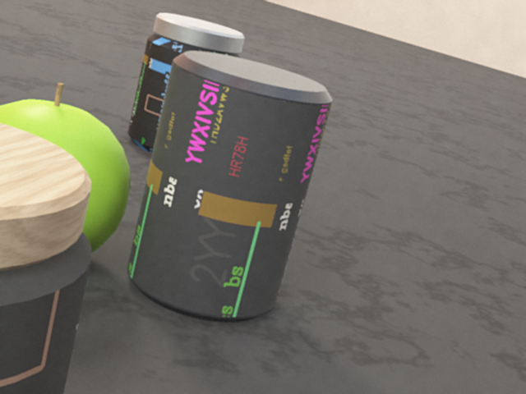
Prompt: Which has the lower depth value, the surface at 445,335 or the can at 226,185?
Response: the can at 226,185

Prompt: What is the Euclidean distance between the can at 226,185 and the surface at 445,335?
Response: ~15.3 centimeters

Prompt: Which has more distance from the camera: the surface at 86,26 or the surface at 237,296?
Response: the surface at 86,26

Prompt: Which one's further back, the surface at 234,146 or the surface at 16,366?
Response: the surface at 234,146

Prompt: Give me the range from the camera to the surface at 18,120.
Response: ~34.6 centimeters

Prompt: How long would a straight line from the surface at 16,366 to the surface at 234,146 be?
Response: ~17.6 centimeters

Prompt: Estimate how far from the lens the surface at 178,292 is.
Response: ~35.8 centimeters

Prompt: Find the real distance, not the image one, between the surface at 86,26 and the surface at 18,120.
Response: ~91.1 centimeters

